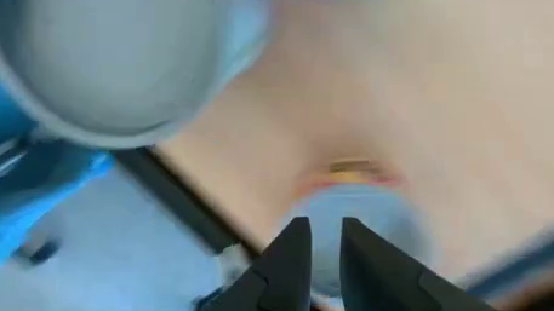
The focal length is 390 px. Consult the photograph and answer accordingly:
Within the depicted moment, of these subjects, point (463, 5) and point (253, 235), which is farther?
point (253, 235)

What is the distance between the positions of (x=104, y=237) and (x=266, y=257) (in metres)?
1.278

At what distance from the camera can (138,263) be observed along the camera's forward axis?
4.084 feet

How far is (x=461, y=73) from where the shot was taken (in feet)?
0.558

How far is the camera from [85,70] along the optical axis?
4.22 inches

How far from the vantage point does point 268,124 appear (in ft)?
0.640

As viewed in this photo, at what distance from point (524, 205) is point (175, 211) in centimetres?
19.0

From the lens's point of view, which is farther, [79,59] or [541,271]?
[541,271]

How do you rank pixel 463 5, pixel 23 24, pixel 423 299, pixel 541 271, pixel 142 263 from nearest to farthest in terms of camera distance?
pixel 423 299 → pixel 23 24 → pixel 463 5 → pixel 541 271 → pixel 142 263

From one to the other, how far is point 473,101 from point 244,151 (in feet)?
0.364

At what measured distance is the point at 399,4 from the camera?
0.164 m

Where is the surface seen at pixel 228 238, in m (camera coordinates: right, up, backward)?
(-0.029, -0.050, -0.237)

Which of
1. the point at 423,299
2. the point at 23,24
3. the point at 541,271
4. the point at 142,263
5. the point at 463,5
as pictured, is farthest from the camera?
the point at 142,263

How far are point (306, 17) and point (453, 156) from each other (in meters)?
0.095

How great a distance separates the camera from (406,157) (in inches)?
7.46

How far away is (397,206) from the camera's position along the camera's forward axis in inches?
6.89

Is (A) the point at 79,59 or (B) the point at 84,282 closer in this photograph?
(A) the point at 79,59

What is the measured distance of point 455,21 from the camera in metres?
0.162

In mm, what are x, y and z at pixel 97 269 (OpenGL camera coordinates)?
(-574, -365, -1272)

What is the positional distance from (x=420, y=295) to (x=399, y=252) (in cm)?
1.6

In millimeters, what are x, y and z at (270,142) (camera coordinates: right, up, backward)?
(-3, 7, -199)

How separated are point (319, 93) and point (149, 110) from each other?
9.5cm

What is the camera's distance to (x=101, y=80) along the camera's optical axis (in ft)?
0.353
